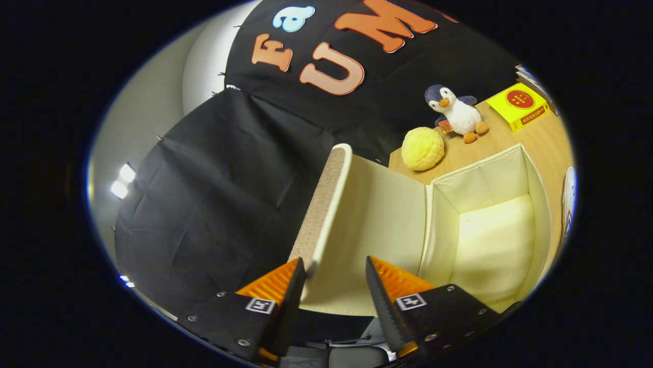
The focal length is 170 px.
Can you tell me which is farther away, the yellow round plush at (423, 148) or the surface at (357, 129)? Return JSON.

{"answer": "surface at (357, 129)"}

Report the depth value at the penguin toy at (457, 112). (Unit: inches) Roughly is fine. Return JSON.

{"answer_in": 13}

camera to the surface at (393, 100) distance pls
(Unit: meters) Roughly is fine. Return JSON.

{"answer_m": 0.65}

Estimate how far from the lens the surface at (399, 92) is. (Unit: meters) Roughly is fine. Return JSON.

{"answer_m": 0.59}

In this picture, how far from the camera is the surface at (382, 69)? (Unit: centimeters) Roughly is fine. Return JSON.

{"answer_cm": 51}

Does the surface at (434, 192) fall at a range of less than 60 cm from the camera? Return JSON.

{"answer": true}

